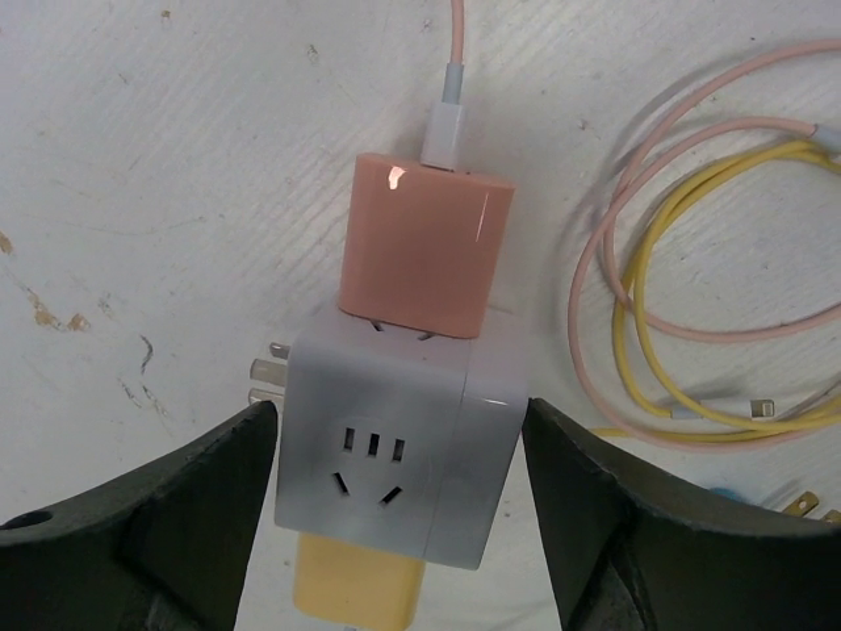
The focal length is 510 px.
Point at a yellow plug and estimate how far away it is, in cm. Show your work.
Position in the image: (355, 585)
Edges: (296, 572), (416, 600)
Span in pixels = √((416 − 296)² + (600 − 572)²) = 123 px
Actual span ≈ 3.7 cm
Depth = focal length × actual span / span in pixels = 510 × 3.7 / 123 = 15.3 cm
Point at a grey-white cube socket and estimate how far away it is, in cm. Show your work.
Position in the image: (404, 417)
Edges: (282, 418), (515, 443)
Span in pixels = √((515 − 282)² + (443 − 418)²) = 234 px
Actual span ≈ 5.7 cm
Depth = focal length × actual span / span in pixels = 510 × 5.7 / 234 = 12.4 cm
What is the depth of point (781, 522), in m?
0.062
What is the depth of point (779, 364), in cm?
16.7
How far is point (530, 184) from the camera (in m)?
0.156
